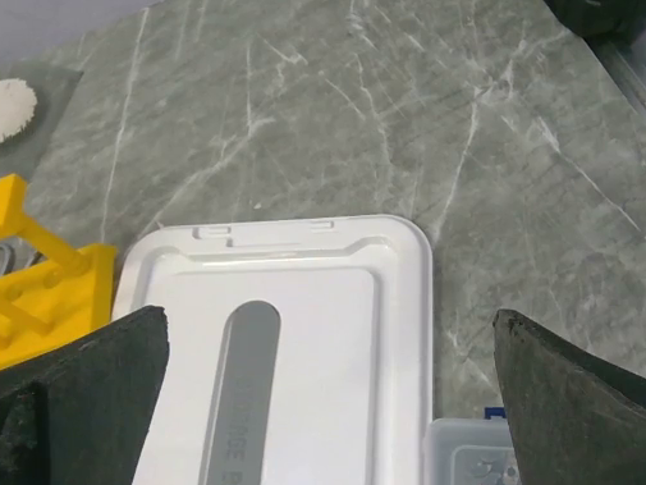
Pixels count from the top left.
* **the white lid located at (361,330) side-to-side offset:** Right by 0.5 inches
* **the white lid located at (361,330) depth (from camera):** 12.9 inches
